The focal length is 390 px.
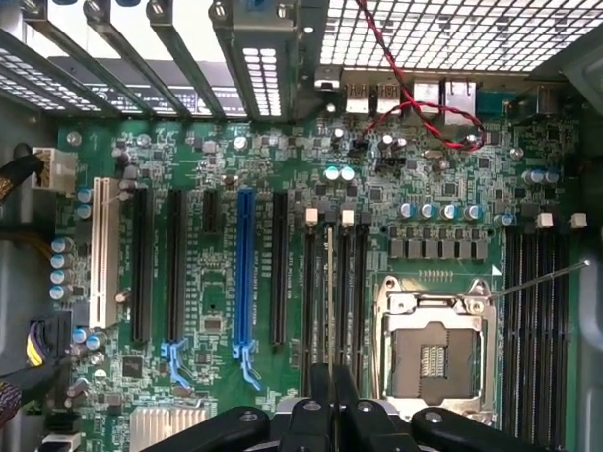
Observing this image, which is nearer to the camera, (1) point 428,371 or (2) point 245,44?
(2) point 245,44

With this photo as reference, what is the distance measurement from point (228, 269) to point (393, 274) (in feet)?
0.33

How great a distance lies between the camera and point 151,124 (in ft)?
0.77

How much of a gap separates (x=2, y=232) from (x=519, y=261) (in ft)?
0.95

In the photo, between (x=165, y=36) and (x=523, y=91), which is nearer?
(x=165, y=36)

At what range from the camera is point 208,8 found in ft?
0.42

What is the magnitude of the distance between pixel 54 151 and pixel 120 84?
6.2 cm

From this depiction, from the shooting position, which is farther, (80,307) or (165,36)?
(80,307)

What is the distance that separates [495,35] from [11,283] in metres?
0.27

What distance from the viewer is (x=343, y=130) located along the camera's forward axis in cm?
23.8

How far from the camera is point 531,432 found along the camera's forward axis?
233 mm

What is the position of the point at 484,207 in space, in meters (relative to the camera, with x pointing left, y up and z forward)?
(-0.113, 0.012, 0.239)

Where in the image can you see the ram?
(330, 285)

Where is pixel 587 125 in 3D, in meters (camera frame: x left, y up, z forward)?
(-0.176, 0.062, 0.236)

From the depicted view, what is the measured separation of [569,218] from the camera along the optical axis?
23.8 cm

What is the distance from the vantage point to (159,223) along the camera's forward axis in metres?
0.23

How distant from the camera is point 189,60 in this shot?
0.514 feet

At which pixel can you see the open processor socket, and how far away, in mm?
(436, 349), 235 mm

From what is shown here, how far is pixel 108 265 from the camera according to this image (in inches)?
8.72
